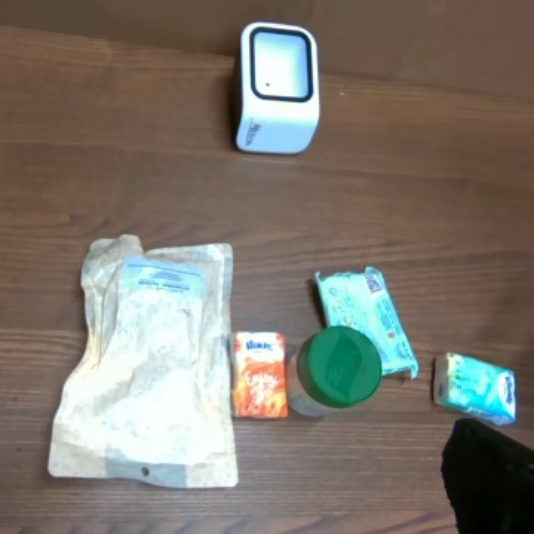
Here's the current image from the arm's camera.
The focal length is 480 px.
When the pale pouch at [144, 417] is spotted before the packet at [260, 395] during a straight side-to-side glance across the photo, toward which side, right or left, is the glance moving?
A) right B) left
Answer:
A)
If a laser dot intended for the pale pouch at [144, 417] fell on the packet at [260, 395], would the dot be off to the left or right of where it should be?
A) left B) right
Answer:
B)
